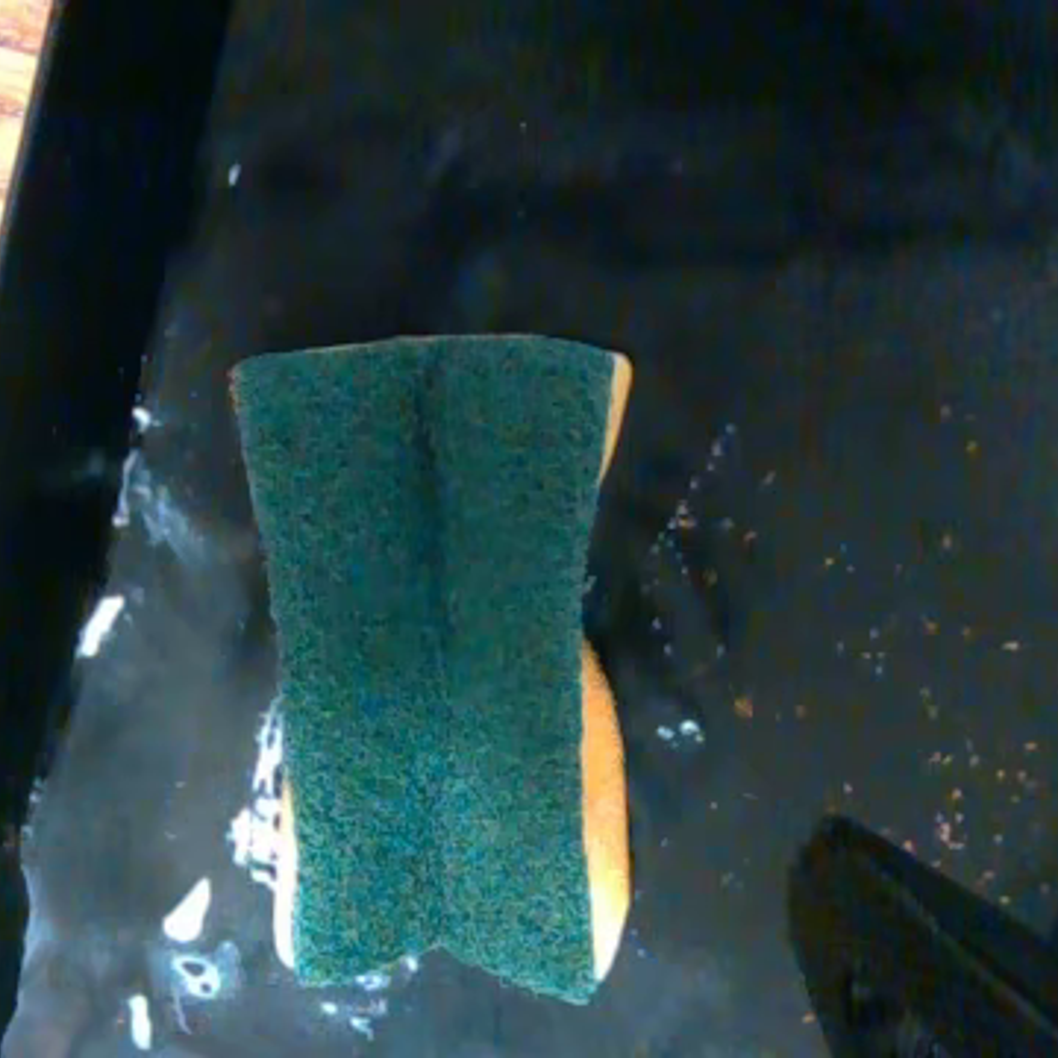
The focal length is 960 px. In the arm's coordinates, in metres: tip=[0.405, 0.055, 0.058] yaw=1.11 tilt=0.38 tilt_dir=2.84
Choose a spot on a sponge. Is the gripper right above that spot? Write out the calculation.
Sponge: at (430, 442)
Where the gripper would land: (425, 698)
Offset right in the picture ≈ 0.002 m
Offset up in the picture ≈ 0.043 m
Picture right, in the arm's axes = (cos(yaw), sin(yaw)) = (cos(1.11), sin(1.11)) = (0.445, 0.896)
Picture up, in the arm's axes = (-sin(yaw), cos(yaw)) = (-0.896, 0.445)
Move = offset right × picture right + offset up × picture up = 0.002 × (0.445, 0.896) + 0.043 × (-0.896, 0.445) = (-0.038, 0.021) m
Goal = tip + move = (0.405, 0.055) + (-0.038, 0.021) = (0.367, 0.076) m
Distance to move = √((-0.038)² + 0.021²) = 0.043 m
Lined up (within 0.02 m)? 0.043 ≥ 0.02, so no
